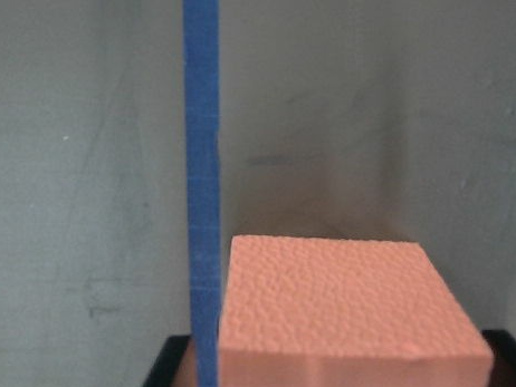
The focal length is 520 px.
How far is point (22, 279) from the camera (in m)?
0.164
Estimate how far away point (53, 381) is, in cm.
17.4
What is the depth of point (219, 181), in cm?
15.8
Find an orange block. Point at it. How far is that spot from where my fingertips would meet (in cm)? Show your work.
Where the fingertips would meet: pixel (334, 348), depth ~ 16.0 cm
Orange block: pixel (344, 334), depth ~ 11.3 cm
Forward = object depth - fingertip depth = 11.3 - 16.0 = -4.7 cm
Right of the fingertips ~ -0.2 cm
Down from the fingertips ~ -2.0 cm
Distance = sqrt(forward**2 + right**2 + down**2) = sqrt((-4.7)**2 + (-0.2)**2 + (-2.0)**2) = 5.1 cm
